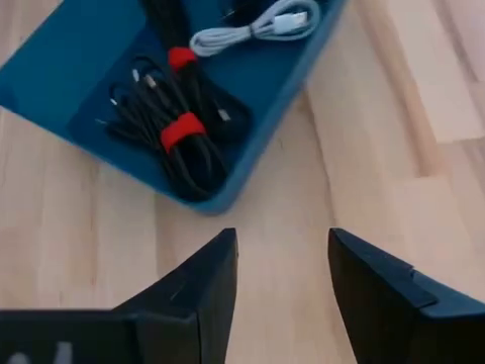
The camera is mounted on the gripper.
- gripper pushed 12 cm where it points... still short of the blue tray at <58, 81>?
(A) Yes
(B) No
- (A) Yes
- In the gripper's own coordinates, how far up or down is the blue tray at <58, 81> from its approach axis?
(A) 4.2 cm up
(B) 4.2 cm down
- (A) 4.2 cm up
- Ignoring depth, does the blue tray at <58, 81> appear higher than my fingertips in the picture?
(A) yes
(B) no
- (A) yes
